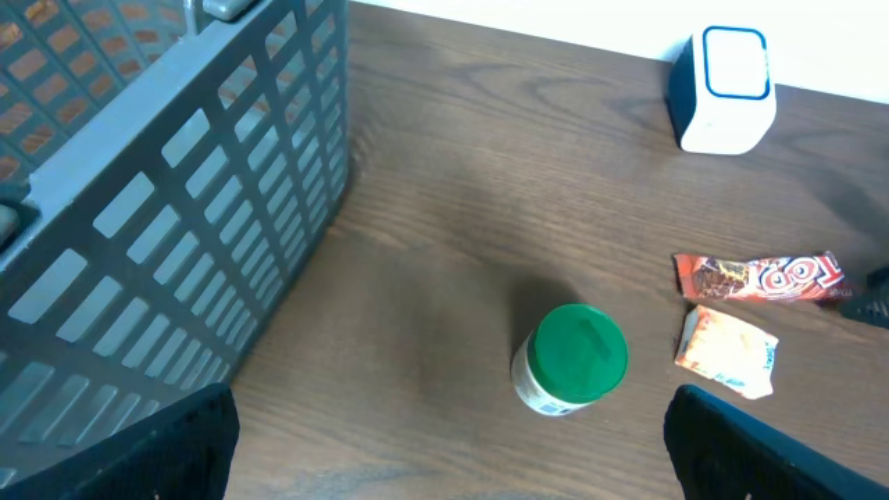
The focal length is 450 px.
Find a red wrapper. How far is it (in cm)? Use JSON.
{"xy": [779, 278], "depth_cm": 42.1}
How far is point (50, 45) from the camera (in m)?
0.34
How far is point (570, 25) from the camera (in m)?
0.57
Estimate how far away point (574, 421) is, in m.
0.37
